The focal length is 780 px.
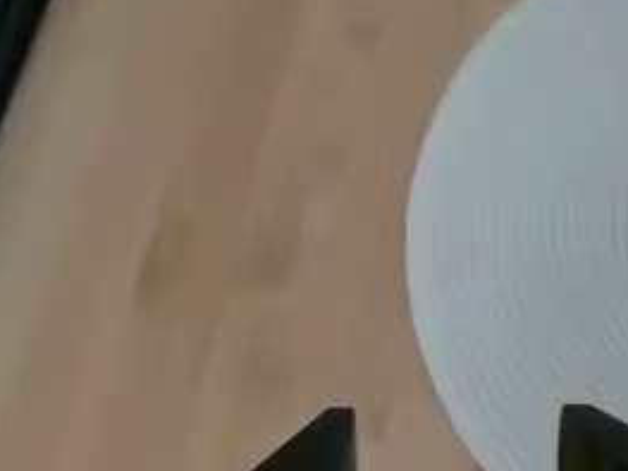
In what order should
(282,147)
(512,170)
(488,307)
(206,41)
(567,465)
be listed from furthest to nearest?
(206,41)
(282,147)
(512,170)
(488,307)
(567,465)

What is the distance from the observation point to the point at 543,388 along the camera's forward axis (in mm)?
331

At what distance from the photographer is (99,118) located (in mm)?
443

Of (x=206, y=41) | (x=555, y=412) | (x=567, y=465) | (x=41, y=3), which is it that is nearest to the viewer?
(x=567, y=465)

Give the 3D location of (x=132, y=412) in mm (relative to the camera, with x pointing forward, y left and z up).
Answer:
(370, 86, -84)

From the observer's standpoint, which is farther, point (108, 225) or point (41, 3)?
point (41, 3)

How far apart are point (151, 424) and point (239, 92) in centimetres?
18.2

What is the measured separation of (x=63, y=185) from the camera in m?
0.43

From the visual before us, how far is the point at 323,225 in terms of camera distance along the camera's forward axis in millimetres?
388

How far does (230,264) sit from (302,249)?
0.04 m

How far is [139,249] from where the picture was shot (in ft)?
1.33

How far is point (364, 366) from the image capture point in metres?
0.35

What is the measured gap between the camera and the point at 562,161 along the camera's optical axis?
1.221ft

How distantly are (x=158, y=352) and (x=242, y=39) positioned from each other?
0.594 ft

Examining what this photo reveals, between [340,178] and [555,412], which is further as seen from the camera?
[340,178]

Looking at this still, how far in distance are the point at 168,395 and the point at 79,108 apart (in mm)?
177

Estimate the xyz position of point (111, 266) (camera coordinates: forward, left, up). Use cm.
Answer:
(40.5, 10.3, -1.7)

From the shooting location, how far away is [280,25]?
1.455ft

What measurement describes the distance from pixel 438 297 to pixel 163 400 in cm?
13.9

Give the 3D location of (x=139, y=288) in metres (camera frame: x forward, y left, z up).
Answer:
(0.396, 0.087, -0.027)

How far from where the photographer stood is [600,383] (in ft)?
1.07

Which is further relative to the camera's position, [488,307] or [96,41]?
[96,41]

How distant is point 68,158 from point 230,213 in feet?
0.33
